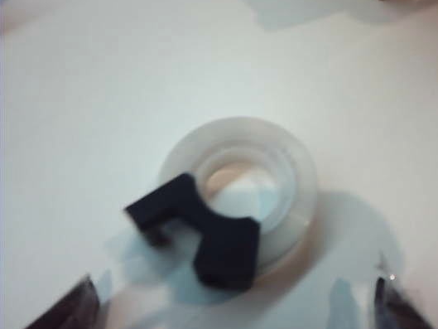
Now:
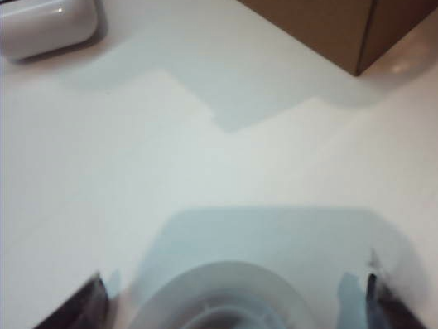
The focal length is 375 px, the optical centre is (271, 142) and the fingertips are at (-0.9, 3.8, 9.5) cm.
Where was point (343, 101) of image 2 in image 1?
[366, 19]
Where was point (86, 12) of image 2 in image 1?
out of view
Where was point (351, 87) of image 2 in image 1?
[375, 8]
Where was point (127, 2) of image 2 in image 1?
out of view
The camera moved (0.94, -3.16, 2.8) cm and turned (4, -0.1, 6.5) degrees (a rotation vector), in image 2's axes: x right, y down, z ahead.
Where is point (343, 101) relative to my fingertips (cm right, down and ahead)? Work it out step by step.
In image 1: (366, 19)
Lens distortion: small
Without the rotation = (366, 19) rotated by (-4, 0.1, -6.5) degrees = (352, 38)
Shift in y = 38 - 101 = -63 px
Pixels from centre = 38 - 142 = -104 px
Depth = (focal length · move down - pixels from centre · move ahead) / shift = (375 · (-3.16) - (-104) · 2.8) / (-63) = (-1185 - (-291.2)) / (-63) = -893.8 / (-63) = 14.2 cm
Right of the camera = (x - centre x) · depth / focal length = (343 - 271) · 14.2 / 375 = 2.7 cm
Down from the camera = (y - centre y) · depth / focal length = (101 - 142) · 14.2 / 375 = -1.6 cm
From the fingertips = (right, down, depth) - fingertips = (2.7, -1.6, 14.2) - (-0.9, 3.8, 9.5) = (3.6, -5.4, 4.7) cm
Between the fingers? no
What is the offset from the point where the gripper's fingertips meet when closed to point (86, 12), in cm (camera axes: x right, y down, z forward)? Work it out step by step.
In image 1: out of view, so can't triangulate
Depth by eye ≈ 15.1 cm
Right of the camera = (x - centre x) · depth / focal length = (86 - 271) · 15.1 / 375 = -7.4 cm
Down from the camera = (y - centre y) · depth / focal length = (12 - 142) · 15.1 / 375 = -5.2 cm
From the fingertips = (right, down, depth) - fingertips = (-7.4, -5.2, 15.1) - (-0.9, 3.8, 9.5) = (-6.5, -9.0, 5.6) cm
Between the fingers? no
